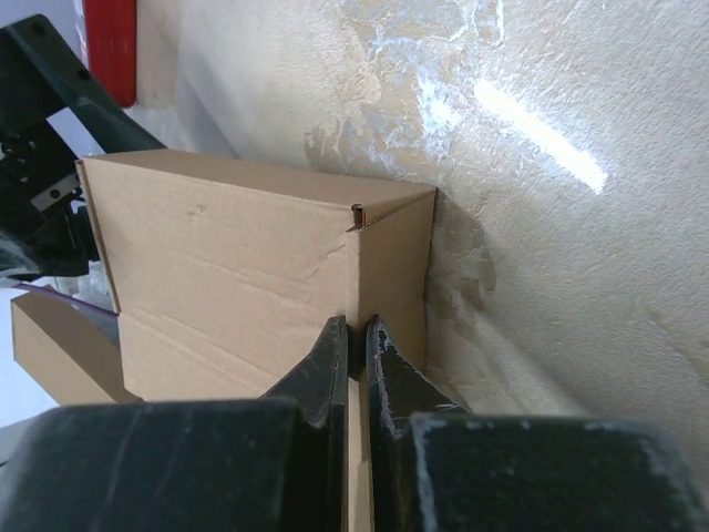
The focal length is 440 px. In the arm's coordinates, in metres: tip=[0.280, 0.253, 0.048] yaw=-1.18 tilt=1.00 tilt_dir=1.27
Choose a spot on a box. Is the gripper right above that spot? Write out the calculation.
Box: at (233, 257)
Spot straight below the gripper: (408, 307)
Offset right in the image: about -0.053 m
Offset up in the image: about 0.016 m
Image right, in the arm's axes = (cos(yaw), sin(yaw)) = (cos(-1.18), sin(-1.18)) = (0.381, -0.925)
Image up, in the arm's axes = (-sin(yaw), cos(yaw)) = (0.925, 0.381)
Move = offset right * image right + offset up * image up = -0.053 * (0.381, -0.925) + 0.016 * (0.925, 0.381) = (-0.005, 0.055) m
Goal = tip + move = (0.280, 0.253) + (-0.005, 0.055) = (0.275, 0.308) m
Distance to move = sqrt((-0.005)^2 + 0.055^2) = 0.055 m
Lined up (within 0.02 m)? 0.055 >= 0.02, so no
